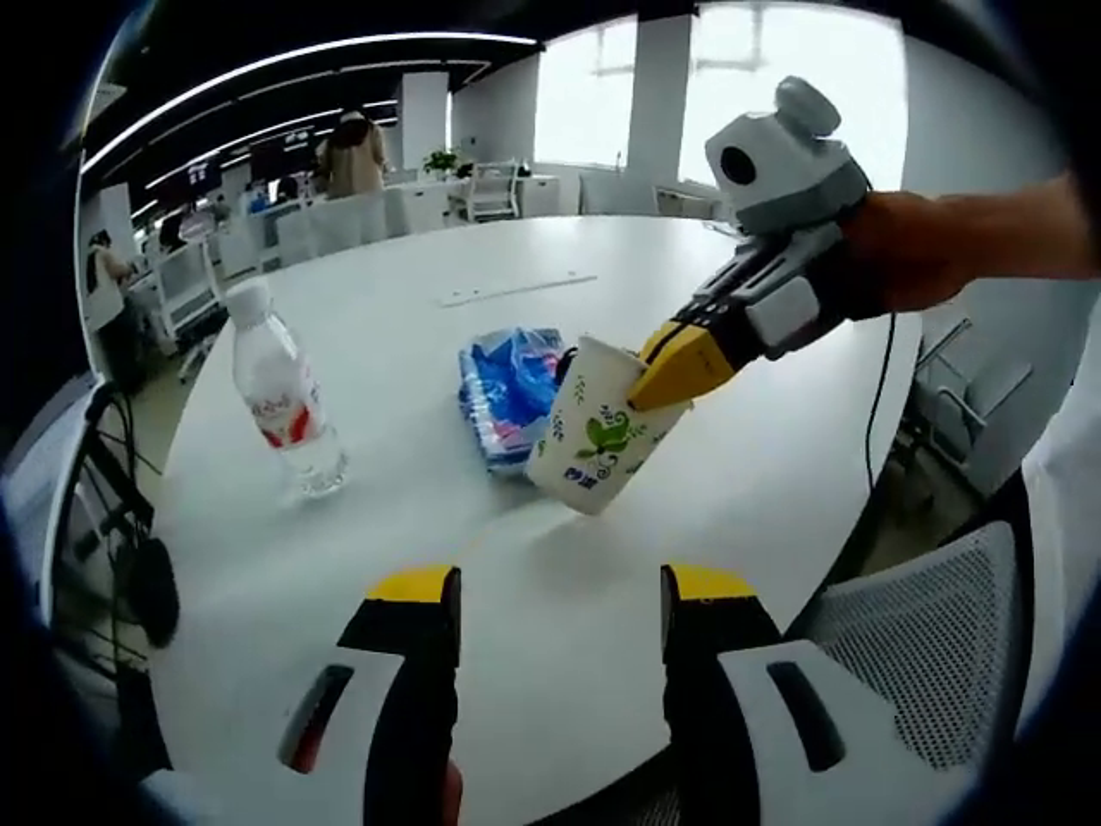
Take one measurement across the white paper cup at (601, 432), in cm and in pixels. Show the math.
True span: about 5.8 cm
Opposite edges: (556, 394), (641, 466)
Apparent span = sqrt((641 - 556)^2 + (466 - 394)^2) = 111 px
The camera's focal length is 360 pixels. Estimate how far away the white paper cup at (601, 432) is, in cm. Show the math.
Depth = focal length * true span / apparent span = 360 * 5.8 / 111 = 18.8 cm
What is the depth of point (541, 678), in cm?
16.4
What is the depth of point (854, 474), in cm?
29.0
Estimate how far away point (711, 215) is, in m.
2.296
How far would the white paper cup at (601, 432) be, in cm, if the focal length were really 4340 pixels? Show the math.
Depth = focal length * true span / apparent span = 4340 * 5.8 / 111 = 226.8 cm
